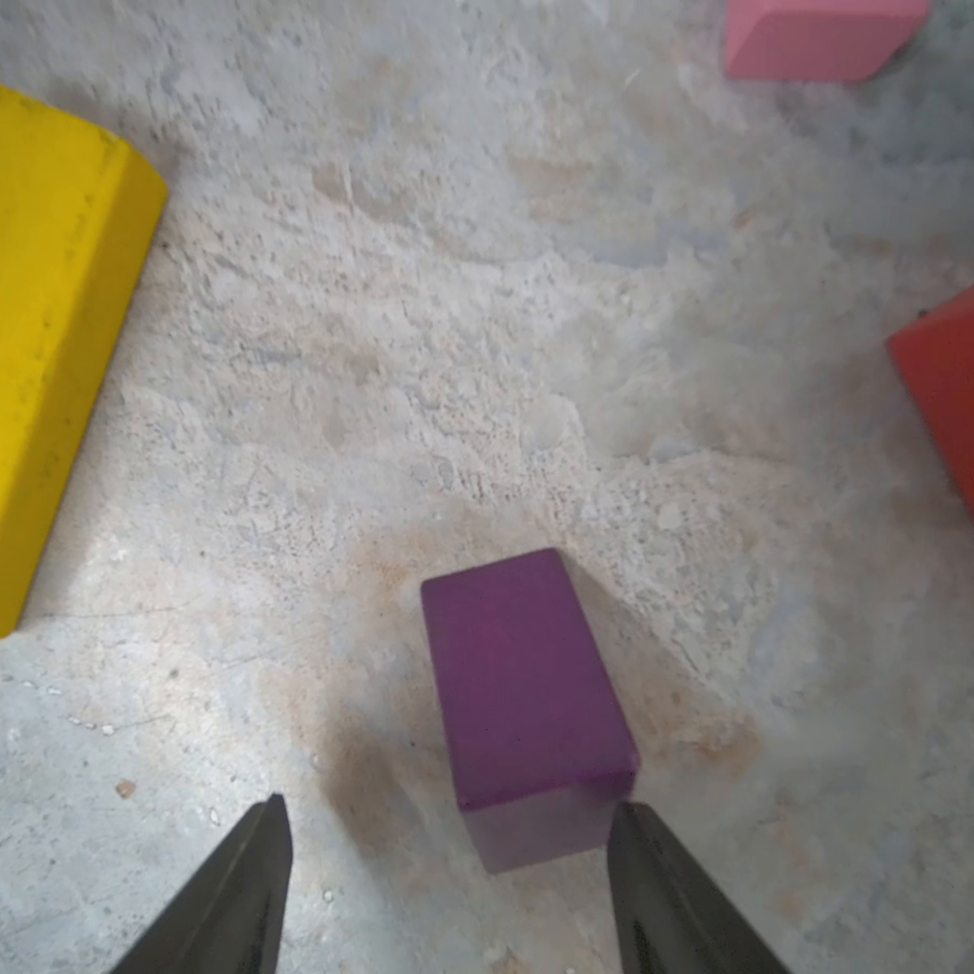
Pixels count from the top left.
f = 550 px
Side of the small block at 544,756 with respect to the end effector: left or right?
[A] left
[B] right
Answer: B
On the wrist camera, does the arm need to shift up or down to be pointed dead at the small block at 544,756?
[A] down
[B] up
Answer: B
